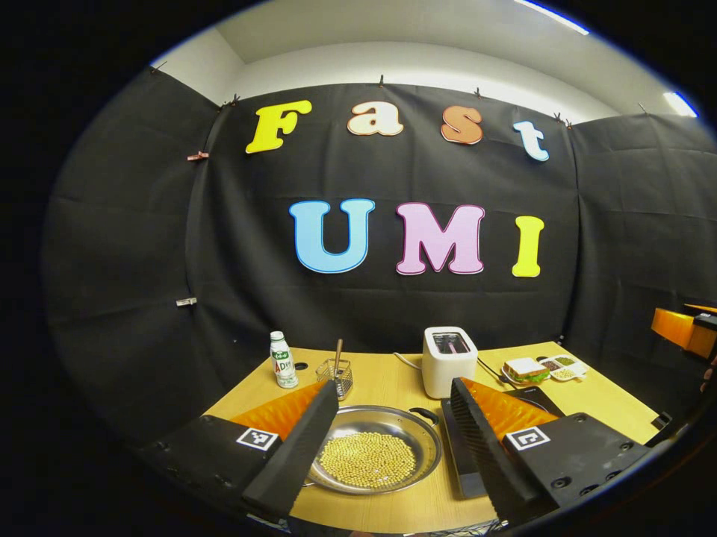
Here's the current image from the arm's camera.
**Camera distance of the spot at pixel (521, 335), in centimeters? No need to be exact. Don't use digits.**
Eighty-eight centimetres

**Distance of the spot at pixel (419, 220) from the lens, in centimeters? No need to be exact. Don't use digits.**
Ninety centimetres

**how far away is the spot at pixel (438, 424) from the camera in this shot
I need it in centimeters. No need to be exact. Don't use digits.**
Forty-one centimetres

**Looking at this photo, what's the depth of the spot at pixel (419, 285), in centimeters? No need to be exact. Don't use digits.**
Ninety-one centimetres

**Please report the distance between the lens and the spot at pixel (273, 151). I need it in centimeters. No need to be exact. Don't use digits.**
Ninety-four centimetres

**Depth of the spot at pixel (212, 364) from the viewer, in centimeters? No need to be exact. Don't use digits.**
Eighty-eight centimetres

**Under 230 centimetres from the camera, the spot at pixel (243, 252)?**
Yes

